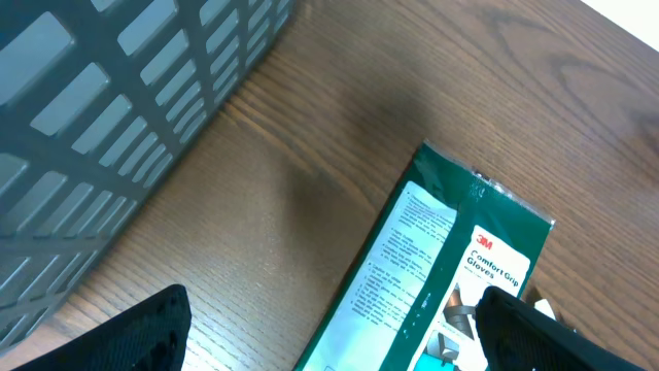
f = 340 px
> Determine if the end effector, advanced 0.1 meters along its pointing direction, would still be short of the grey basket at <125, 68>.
no
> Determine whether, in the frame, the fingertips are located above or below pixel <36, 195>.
In the frame, the fingertips are below pixel <36, 195>.
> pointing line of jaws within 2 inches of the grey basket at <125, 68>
no
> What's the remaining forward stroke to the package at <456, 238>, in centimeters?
Approximately 16.2 centimeters.
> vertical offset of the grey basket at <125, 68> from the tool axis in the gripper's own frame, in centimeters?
The gripper should go 5.8 centimeters up.
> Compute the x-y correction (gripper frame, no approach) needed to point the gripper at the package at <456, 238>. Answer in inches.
Shift 4.2 inches right and 3.6 inches down.
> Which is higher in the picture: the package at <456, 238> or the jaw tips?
The package at <456, 238> is higher in the picture.
